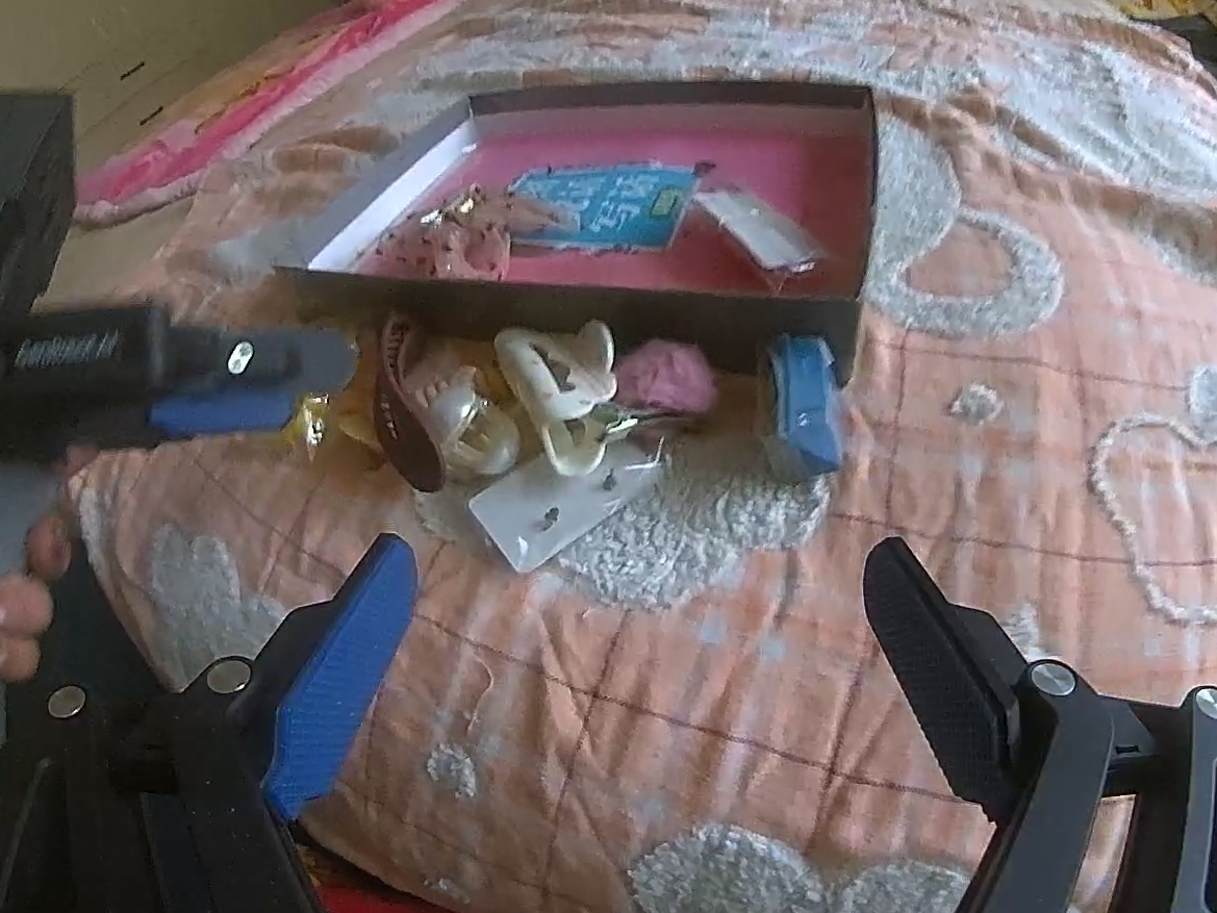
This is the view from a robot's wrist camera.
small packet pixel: (756, 230)
